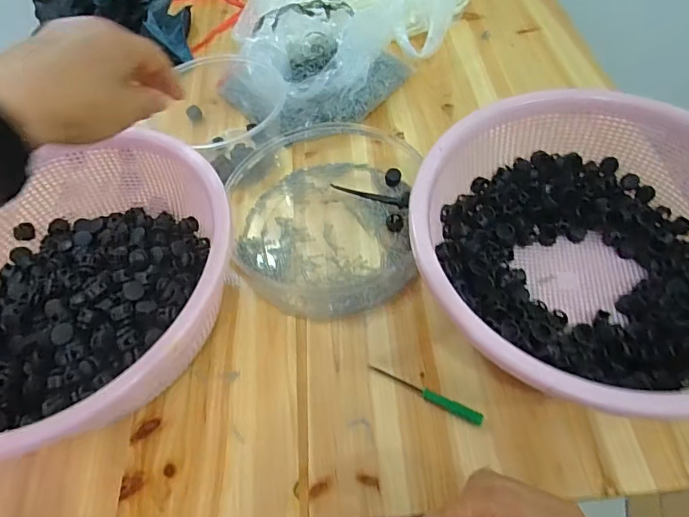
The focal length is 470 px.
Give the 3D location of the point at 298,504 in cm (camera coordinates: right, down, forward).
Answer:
(-3.3, 17.7, 34.5)

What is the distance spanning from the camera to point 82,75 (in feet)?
0.84

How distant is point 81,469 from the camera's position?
1.239ft

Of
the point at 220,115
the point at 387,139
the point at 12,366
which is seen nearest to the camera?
the point at 12,366

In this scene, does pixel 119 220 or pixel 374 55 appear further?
pixel 374 55

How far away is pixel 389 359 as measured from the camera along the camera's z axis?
0.40m

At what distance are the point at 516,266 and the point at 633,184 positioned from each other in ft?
0.47

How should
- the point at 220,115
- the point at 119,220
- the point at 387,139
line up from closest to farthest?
the point at 119,220 → the point at 387,139 → the point at 220,115

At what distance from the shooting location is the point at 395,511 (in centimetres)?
33.5

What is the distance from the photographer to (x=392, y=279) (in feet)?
1.40

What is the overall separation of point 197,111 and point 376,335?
37.6 centimetres

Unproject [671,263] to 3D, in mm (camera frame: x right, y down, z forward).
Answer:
(283, 4, 389)

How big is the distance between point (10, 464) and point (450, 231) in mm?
402

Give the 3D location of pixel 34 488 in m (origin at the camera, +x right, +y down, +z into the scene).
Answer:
(-0.235, 0.174, 0.375)

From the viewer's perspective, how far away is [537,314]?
0.39 m

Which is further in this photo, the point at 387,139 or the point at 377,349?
the point at 387,139

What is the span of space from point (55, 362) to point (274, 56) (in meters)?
0.39

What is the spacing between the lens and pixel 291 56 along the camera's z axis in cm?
61.0

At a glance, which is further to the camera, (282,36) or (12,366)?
(282,36)

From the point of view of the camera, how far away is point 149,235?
1.488 ft

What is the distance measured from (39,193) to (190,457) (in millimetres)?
358

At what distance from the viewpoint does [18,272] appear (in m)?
0.45

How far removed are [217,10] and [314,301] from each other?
56.0cm
